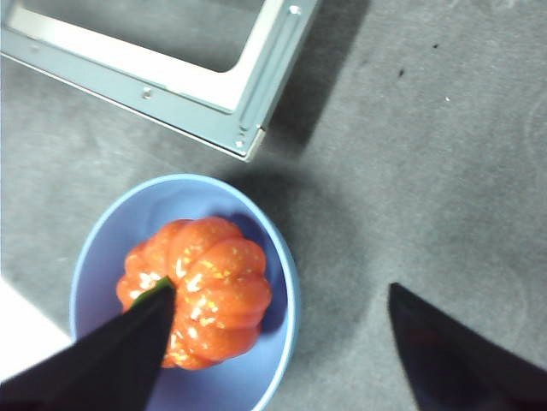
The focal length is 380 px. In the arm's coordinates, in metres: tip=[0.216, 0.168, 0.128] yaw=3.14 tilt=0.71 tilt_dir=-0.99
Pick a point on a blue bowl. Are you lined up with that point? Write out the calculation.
Blue bowl: pixel (242, 383)
Where the gripper would land, going straight down: (359, 293)
Gap right in the image ~ -0.062 m
Gap up in the image ~ -0.049 m
Image right, in the arm's axes = (cos(yaw), sin(yaw)) = (cos(3.14), sin(3.14)) = (-1.000, 0.002)
Image up, in the arm's axes = (-sin(yaw), cos(yaw)) = (-0.002, -1.000)
Move = gap right * image right + gap up * image up = -0.062 * (-1.000, 0.002) + (-0.049) * (-0.002, -1.000) = (0.062, 0.049) m
Target = tip + move = (0.216, 0.168) + (0.062, 0.049) = (0.278, 0.217) m
Distance to move = sqrt(0.062**2 + 0.049**2) = 0.079 m
Lined up (within 0.02 m)? 0.079 >= 0.02, so no
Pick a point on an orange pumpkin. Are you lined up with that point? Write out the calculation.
Orange pumpkin: pixel (215, 267)
Where the gripper would land, going straight down: (359, 293)
Gap right in the image ~ -0.057 m
Gap up in the image ~ 0.011 m
Image right, in the arm's axes = (cos(yaw), sin(yaw)) = (cos(3.14), sin(3.14)) = (-1.000, 0.002)
Image up, in the arm's axes = (-sin(yaw), cos(yaw)) = (-0.002, -1.000)
Move = gap right * image right + gap up * image up = -0.057 * (-1.000, 0.002) + 0.011 * (-0.002, -1.000) = (0.057, -0.011) m
Target = tip + move = (0.216, 0.168) + (0.057, -0.011) = (0.273, 0.157) m
Distance to move = sqrt(0.057**2 + (-0.011)**2) = 0.058 m
Lined up (within 0.02 m)? 0.058 >= 0.02, so no
